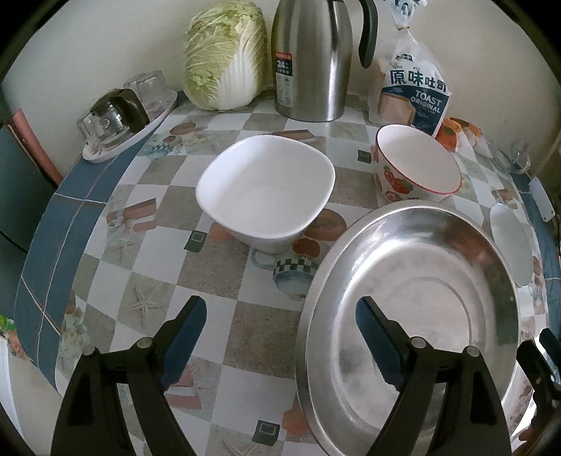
the white square bowl at column 267, row 196 compared to the large steel plate at column 414, row 309, nearer - the large steel plate
the strawberry-patterned bowl at column 417, row 165/the spot at column 376, row 389 closer to camera - the spot at column 376, row 389
deeper object, the steel thermos jug at column 312, row 60 vs the spot at column 396, row 279 - the steel thermos jug at column 312, row 60
the spot at column 372, row 66 distance from lens - 24.3cm
lens-to-spot at column 147, row 236 distance - 22.3cm
